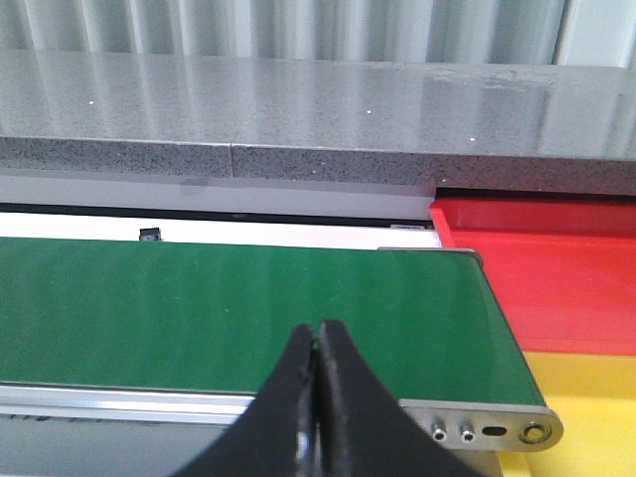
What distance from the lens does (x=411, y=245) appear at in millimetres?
526

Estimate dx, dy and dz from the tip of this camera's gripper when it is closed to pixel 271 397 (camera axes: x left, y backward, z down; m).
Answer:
(0.010, 0.036, -0.004)

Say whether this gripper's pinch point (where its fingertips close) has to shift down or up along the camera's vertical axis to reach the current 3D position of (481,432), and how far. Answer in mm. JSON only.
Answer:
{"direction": "down", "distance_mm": 70}

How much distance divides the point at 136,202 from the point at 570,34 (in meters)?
0.852

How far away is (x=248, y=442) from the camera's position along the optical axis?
68 millimetres

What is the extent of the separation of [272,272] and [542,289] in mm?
258

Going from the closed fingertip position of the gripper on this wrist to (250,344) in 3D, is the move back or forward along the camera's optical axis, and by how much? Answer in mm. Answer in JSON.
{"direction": "forward", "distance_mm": 165}

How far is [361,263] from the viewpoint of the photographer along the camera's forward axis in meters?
0.360

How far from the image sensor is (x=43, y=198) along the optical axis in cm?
58.8

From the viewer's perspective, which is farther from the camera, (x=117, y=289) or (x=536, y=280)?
(x=536, y=280)

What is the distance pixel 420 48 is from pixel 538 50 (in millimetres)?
225

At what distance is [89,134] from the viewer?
54.1 cm

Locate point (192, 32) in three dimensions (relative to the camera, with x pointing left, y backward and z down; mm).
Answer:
(241, -973, -384)

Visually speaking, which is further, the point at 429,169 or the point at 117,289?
the point at 429,169

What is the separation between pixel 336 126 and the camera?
58.3 centimetres

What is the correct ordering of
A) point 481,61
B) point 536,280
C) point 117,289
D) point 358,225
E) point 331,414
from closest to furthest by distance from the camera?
point 331,414 → point 117,289 → point 536,280 → point 358,225 → point 481,61

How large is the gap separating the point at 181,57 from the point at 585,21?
0.782 meters

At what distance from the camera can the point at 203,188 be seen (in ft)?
1.852

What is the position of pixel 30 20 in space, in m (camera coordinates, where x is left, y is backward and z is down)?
(0.574, -0.996, -0.417)

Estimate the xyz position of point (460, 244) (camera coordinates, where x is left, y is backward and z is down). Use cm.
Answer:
(-15.6, -52.4, 1.9)

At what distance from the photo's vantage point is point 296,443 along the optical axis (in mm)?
68

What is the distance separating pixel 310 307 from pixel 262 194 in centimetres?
27.1

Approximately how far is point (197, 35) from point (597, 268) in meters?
0.825

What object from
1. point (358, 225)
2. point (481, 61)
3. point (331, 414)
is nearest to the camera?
point (331, 414)

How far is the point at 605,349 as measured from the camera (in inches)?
13.16

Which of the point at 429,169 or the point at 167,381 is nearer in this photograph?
the point at 167,381

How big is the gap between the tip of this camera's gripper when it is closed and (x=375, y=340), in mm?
176
